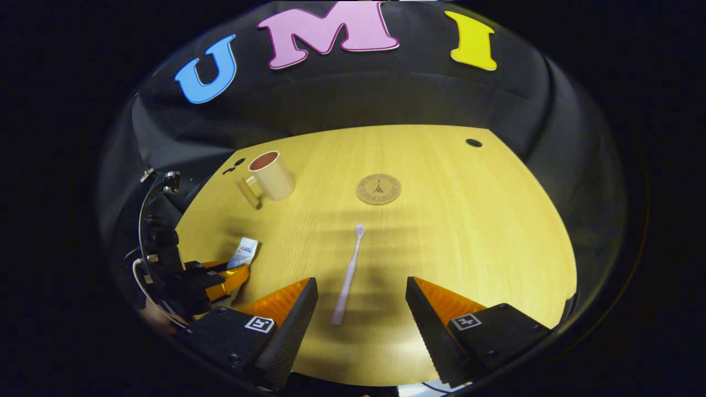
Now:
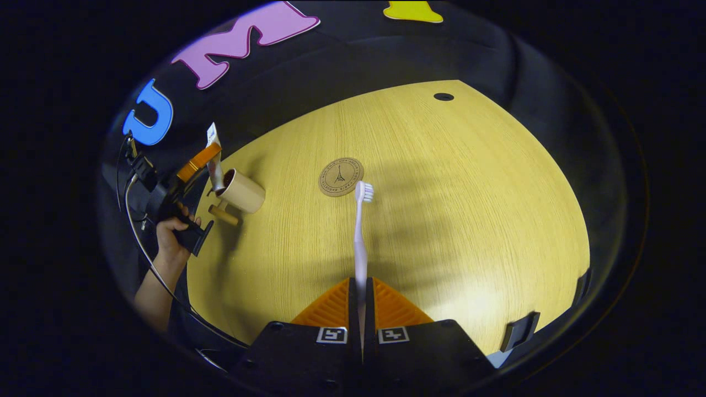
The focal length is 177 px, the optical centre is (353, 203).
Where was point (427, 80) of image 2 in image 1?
[462, 125]
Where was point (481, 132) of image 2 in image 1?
[500, 178]
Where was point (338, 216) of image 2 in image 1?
[372, 222]
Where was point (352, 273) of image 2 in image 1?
[377, 276]
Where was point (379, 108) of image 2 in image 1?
[419, 140]
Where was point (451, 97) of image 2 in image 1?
[480, 144]
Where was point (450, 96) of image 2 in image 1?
[479, 143]
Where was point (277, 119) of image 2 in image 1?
[321, 125]
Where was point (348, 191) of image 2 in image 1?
[386, 202]
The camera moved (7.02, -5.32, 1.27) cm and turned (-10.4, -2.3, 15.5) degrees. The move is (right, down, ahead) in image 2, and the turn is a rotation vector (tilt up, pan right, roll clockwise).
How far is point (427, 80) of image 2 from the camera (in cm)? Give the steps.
Match in image 1: (462, 125)
Lens distortion: too large to triangulate
Depth ≈ 39.8 cm
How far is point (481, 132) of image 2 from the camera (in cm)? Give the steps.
Match in image 1: (500, 178)
Lens distortion: too large to triangulate
Depth ≈ 27.1 cm
